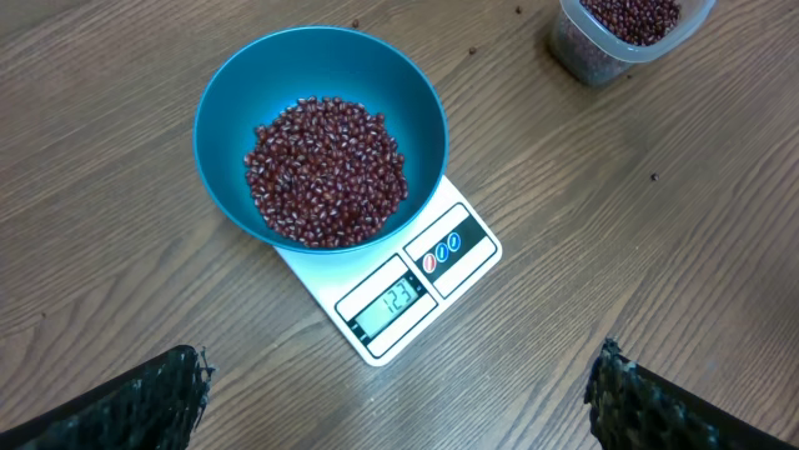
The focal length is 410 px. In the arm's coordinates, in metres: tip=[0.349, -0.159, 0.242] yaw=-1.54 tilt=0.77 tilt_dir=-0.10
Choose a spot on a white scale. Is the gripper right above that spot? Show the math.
White scale: at (383, 288)
Where the gripper would land: (360, 360)
Gap right in the image ≈ 0.016 m
Gap up in the image ≈ 0.056 m
Image right, in the arm's axes = (cos(yaw), sin(yaw)) = (cos(-1.54), sin(-1.54)) = (0.031, -1.000)
Image up, in the arm's axes = (-sin(yaw), cos(yaw)) = (1.000, 0.031)
Move = gap right × image right + gap up × image up = 0.016 × (0.031, -1.000) + 0.056 × (1.000, 0.031) = (0.056, -0.014) m
New position = tip + move = (0.349, -0.159) + (0.056, -0.014) = (0.405, -0.173) m
Length of the move = √(0.056² + (-0.014)²) = 0.058 m
Lined up (within 0.02 m)? 0.058 ≥ 0.02, so no
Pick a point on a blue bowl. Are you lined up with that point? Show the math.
Blue bowl: at (306, 61)
Where the gripper would land: (360, 360)
Gap right in the image ≈ -0.053 m
Gap up in the image ≈ 0.220 m
Image right, in the arm's axes = (cos(yaw), sin(yaw)) = (cos(-1.54), sin(-1.54)) = (0.031, -1.000)
Image up, in the arm's axes = (-sin(yaw), cos(yaw)) = (1.000, 0.031)
Move = gap right × image right + gap up × image up = -0.053 × (0.031, -1.000) + 0.220 × (1.000, 0.031) = (0.218, 0.060) m
New position = tip + move = (0.349, -0.159) + (0.218, 0.060) = (0.567, -0.099) m
Length of the move = √(0.218² + 0.060²) = 0.226 m
Lined up (within 0.02 m)? 0.226 ≥ 0.02, so no
